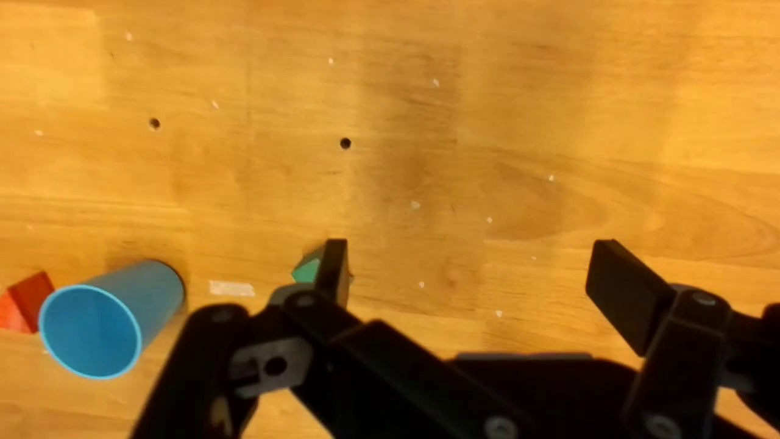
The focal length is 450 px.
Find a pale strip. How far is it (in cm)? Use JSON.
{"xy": [231, 288], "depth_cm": 40.1}
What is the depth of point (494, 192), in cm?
36.2
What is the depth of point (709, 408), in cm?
7.2
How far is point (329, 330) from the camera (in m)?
0.100
